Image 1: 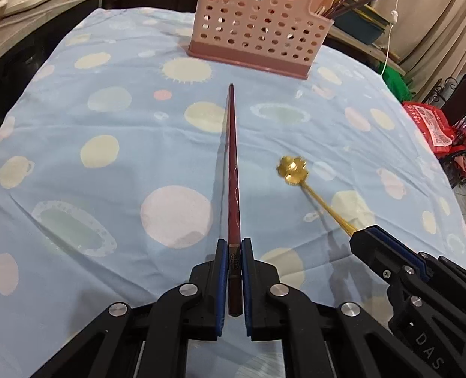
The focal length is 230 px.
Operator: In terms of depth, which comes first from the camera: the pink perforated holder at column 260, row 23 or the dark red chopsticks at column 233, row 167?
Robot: the dark red chopsticks
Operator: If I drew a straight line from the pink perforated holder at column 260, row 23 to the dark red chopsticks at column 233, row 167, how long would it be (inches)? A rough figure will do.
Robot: 8 in
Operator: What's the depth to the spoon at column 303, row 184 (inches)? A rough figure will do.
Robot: 8 in
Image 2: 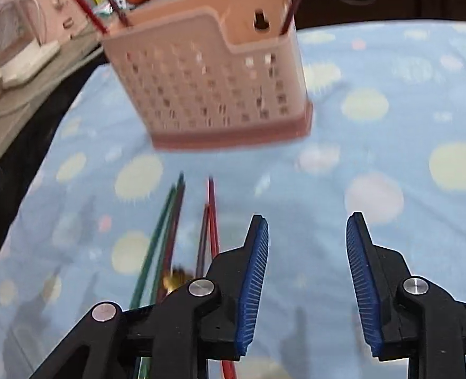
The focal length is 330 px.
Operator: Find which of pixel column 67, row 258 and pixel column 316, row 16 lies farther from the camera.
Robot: pixel column 316, row 16
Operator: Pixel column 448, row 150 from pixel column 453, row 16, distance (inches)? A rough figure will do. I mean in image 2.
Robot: 23 in
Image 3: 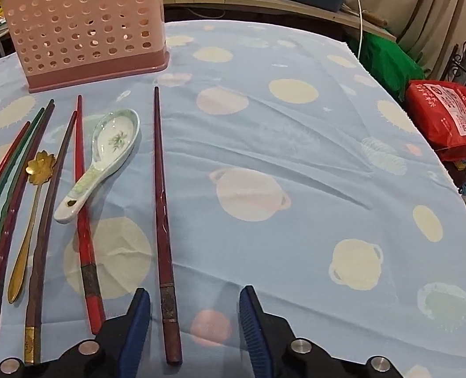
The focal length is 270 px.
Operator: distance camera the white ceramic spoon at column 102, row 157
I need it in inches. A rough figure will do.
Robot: 7 in
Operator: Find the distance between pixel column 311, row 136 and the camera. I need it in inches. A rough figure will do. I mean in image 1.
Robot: 9 in
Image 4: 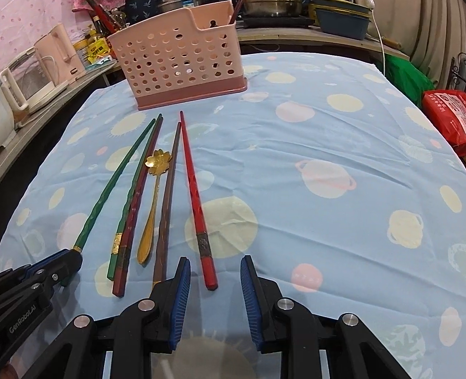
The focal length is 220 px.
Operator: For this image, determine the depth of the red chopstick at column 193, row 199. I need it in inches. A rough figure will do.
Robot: 7 in
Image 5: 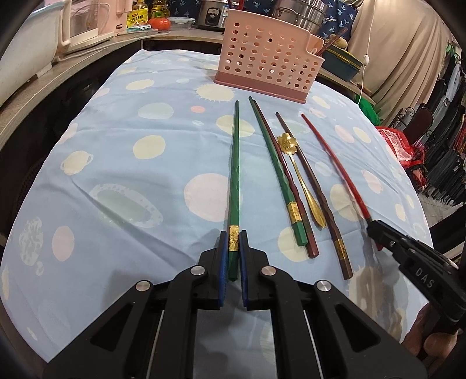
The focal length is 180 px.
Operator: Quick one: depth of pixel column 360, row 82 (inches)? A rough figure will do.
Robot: 35 in
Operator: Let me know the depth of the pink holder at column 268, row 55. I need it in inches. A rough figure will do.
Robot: 9 in
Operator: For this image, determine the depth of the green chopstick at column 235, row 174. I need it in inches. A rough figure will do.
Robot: 6 in
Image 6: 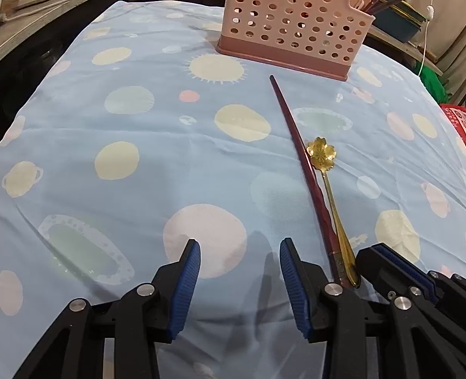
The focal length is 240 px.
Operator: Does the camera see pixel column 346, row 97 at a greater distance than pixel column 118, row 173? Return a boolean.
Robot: true
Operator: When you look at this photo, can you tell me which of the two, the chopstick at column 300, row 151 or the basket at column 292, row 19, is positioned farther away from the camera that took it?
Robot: the basket
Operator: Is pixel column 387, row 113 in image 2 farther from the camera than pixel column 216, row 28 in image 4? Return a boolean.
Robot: true
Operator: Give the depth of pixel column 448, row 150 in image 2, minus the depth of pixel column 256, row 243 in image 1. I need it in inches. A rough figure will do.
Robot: 3 in
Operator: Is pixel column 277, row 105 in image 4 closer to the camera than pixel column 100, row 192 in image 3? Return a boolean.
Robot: false
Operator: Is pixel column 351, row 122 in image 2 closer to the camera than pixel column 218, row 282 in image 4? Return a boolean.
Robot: false
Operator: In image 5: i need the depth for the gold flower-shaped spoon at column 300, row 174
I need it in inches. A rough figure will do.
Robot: 7 in
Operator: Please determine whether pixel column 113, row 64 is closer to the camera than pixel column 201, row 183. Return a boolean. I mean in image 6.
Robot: false
